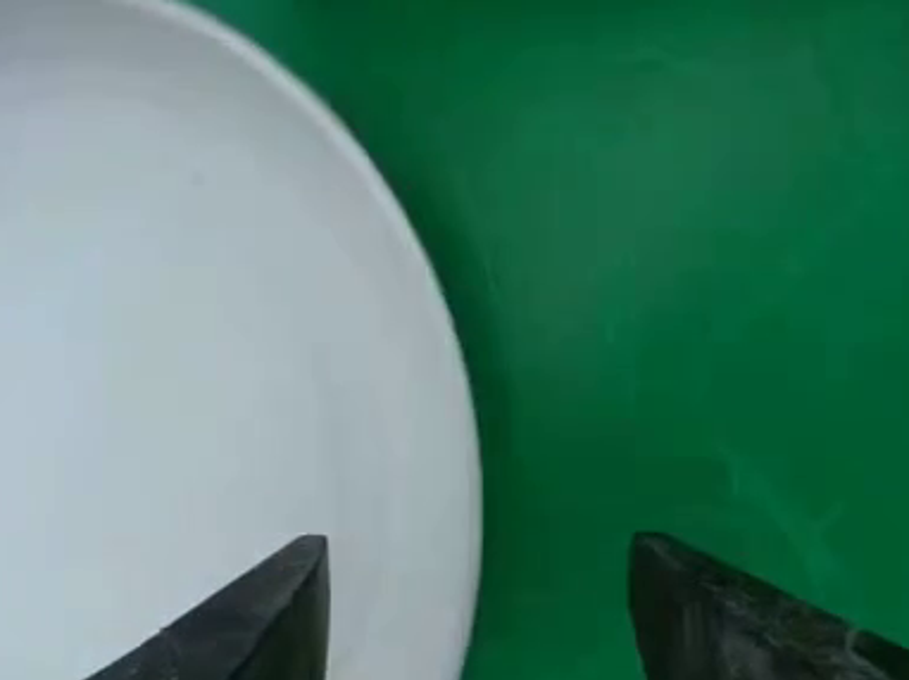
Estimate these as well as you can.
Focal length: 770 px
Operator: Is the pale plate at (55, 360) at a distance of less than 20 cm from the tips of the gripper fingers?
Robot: Yes.
